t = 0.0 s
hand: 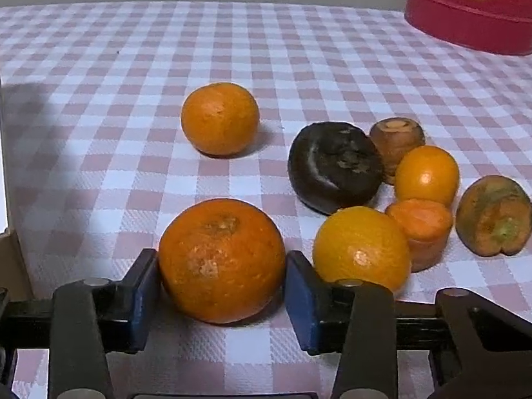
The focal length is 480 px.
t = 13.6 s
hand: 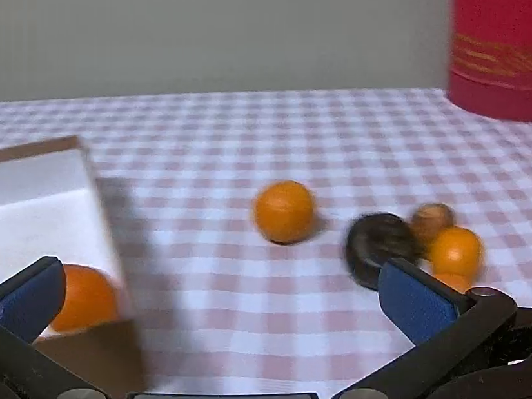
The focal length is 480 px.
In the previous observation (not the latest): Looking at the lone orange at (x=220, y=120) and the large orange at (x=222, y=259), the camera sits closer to the large orange.
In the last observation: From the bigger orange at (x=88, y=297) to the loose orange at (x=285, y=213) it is 12 cm.
